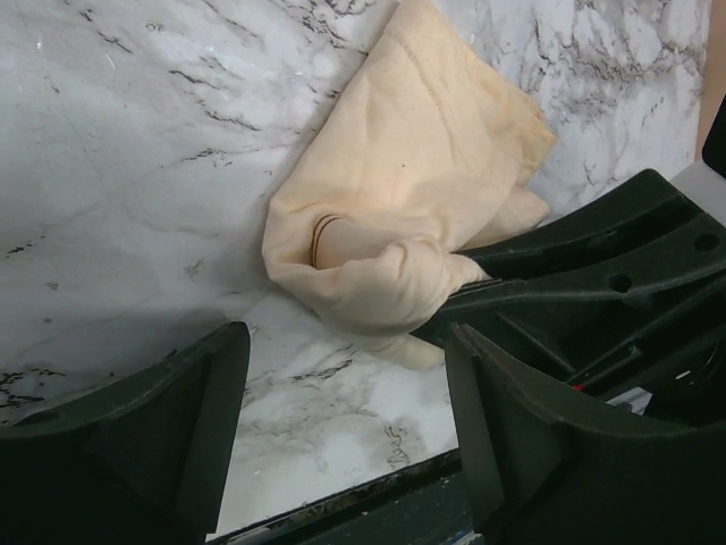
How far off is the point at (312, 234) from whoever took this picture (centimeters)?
I'd say 15.6 centimeters.

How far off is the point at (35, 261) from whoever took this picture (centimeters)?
I'd say 11.0 centimeters.

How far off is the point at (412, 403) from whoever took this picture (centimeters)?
I'd say 24.0 centimeters.

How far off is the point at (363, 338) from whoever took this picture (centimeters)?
I'd say 16.4 centimeters.

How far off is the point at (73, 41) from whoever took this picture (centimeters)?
I'd say 10.3 centimeters.

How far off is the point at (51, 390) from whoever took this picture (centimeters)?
I'd say 12.1 centimeters.

